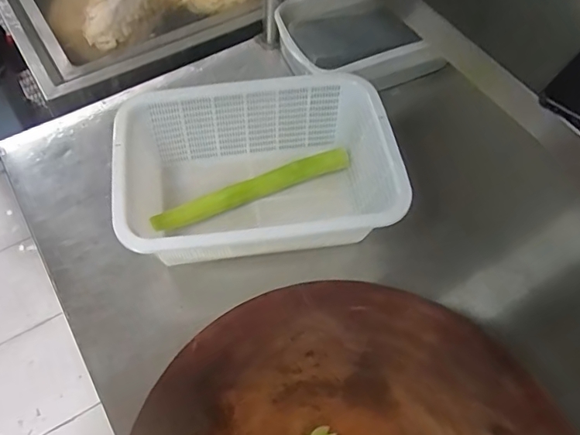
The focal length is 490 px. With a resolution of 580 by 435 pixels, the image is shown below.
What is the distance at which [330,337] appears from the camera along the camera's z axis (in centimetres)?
58.3

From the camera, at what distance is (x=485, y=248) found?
1.062m

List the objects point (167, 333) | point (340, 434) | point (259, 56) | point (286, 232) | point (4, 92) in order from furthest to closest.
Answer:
point (4, 92) > point (259, 56) > point (167, 333) > point (286, 232) > point (340, 434)

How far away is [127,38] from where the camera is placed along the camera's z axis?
3.178 feet

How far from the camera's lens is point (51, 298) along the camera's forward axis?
1497mm

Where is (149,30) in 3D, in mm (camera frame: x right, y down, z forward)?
(-289, -384, 995)

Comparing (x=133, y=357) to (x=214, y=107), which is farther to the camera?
(x=214, y=107)

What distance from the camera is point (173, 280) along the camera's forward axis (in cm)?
71.4

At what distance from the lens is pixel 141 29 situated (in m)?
0.986

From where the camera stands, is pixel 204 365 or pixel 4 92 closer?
pixel 204 365

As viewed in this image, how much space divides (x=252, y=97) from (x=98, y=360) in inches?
17.00

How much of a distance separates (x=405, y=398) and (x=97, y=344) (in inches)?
15.94

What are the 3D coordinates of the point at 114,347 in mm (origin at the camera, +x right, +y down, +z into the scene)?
(-241, 180, 665)

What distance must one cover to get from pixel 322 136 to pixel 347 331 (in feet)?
1.128

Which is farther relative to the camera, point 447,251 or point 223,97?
point 447,251

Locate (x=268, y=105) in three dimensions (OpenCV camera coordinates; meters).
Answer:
(-0.034, -0.170, 0.752)

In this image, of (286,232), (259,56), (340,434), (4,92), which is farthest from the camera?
(4,92)

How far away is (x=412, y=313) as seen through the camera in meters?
0.604

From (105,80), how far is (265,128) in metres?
0.342

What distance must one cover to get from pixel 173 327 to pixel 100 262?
0.148 meters

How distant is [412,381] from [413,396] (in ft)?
0.051

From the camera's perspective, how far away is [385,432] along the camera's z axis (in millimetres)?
540

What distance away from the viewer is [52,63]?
37.00 inches
